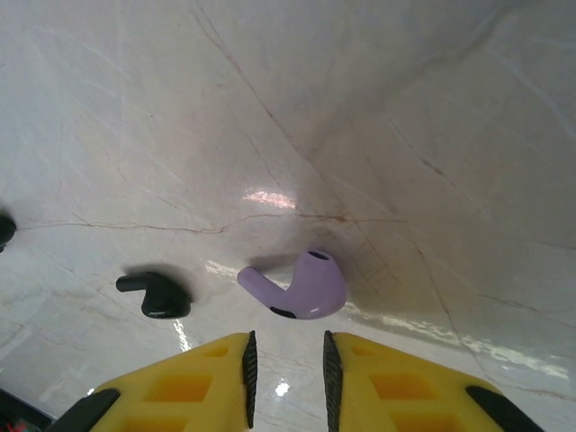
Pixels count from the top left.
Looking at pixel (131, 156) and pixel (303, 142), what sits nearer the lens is pixel (303, 142).
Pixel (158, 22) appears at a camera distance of 0.075 m.
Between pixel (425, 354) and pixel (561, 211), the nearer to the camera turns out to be pixel (561, 211).
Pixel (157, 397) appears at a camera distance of 0.065 m.
